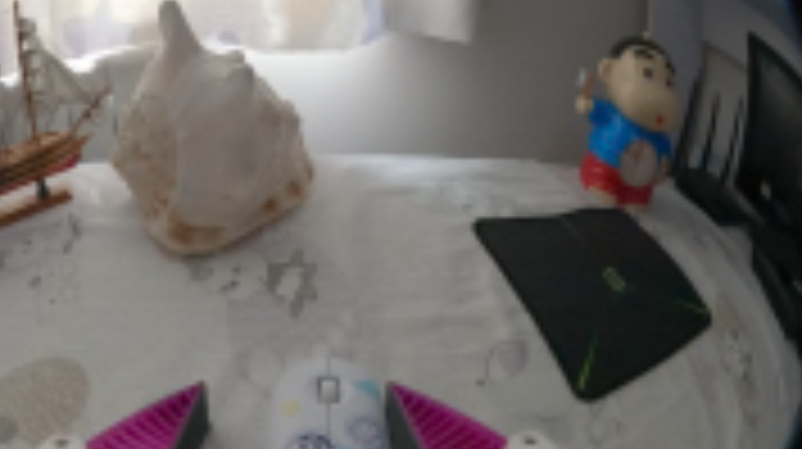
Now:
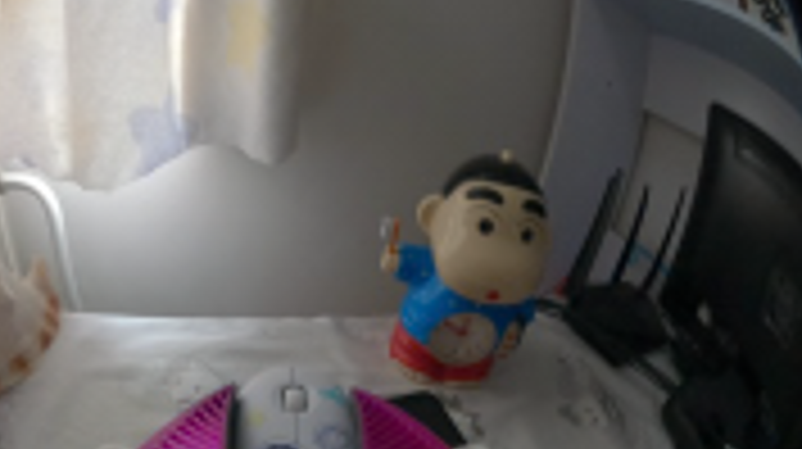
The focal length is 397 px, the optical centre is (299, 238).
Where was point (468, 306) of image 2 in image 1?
[642, 134]
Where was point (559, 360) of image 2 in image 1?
[683, 209]
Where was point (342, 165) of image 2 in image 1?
[504, 55]
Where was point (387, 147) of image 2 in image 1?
[536, 43]
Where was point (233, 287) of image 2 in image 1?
hidden
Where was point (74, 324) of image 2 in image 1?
[326, 161]
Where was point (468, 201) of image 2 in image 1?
[635, 58]
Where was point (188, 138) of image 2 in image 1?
[384, 23]
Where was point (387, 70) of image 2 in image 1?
out of view
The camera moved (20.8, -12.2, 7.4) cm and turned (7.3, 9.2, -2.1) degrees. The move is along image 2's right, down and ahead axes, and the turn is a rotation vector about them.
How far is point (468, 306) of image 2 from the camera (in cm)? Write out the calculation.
Same point in image 1: (642, 134)
Lens distortion: too large to triangulate
Estimated depth ≈ 32.2 cm
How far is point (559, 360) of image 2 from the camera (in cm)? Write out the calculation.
Same point in image 1: (683, 209)
Lens distortion: too large to triangulate
Estimated depth ≈ 40.2 cm
